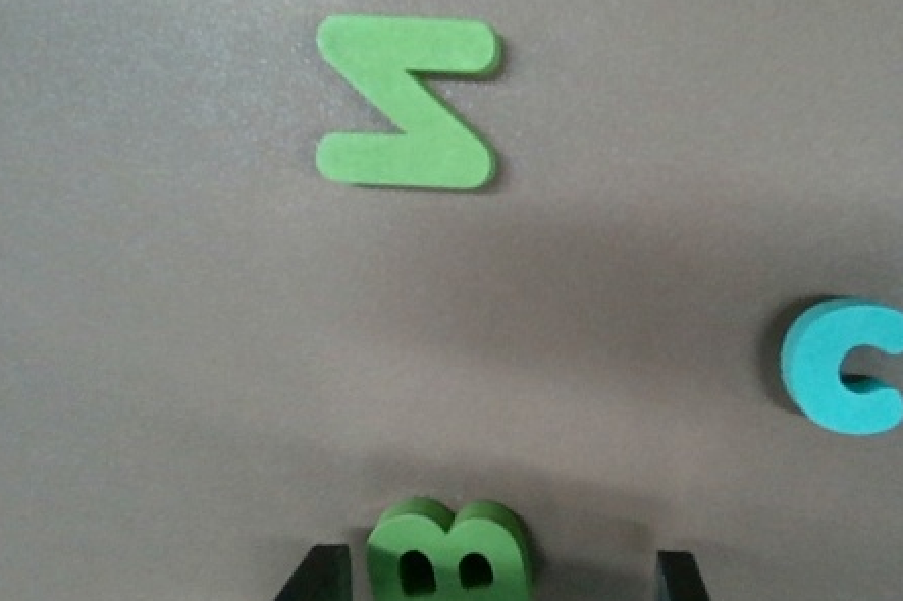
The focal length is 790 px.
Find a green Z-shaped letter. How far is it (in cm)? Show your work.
Pixel: (378, 51)
Edges: (402, 186), (410, 20)
Apparent size = sqrt((410 - 402)^2 + (186 - 20)^2) = 166 px
Actual size: about 2.9 cm
Distance from the camera = focal length * actual size / apparent size = 790 * 2.9 / 166 = 13.8 cm
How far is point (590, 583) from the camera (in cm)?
16.1
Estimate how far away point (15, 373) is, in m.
0.157
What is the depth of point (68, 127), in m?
0.148
